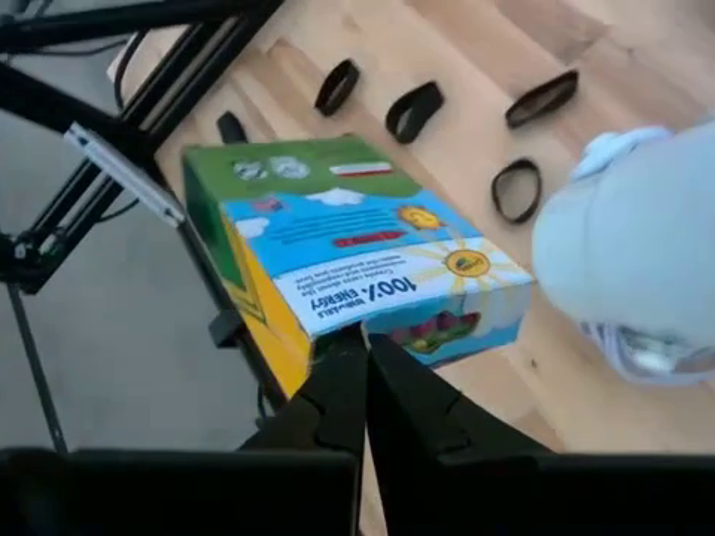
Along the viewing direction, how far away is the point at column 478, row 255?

0.141 metres

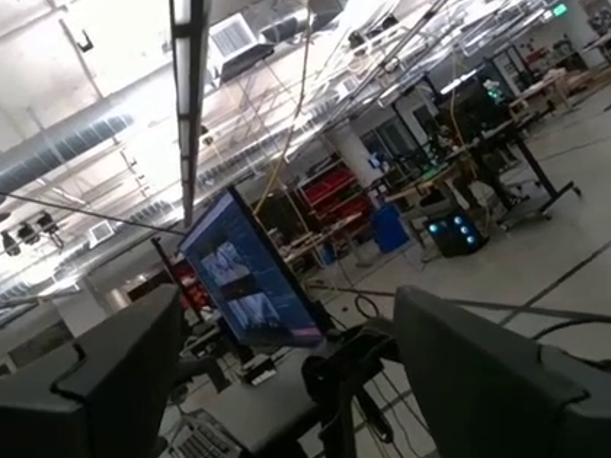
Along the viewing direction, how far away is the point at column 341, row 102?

5.573 metres

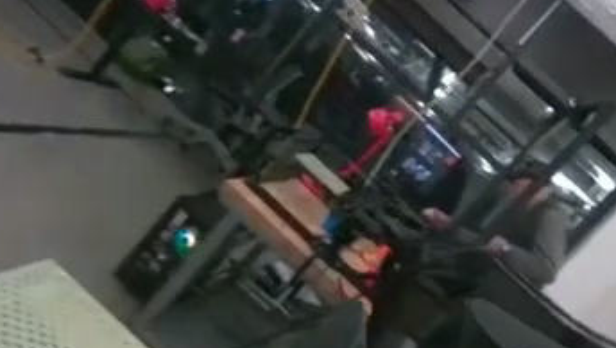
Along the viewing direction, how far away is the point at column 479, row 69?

4.458 metres

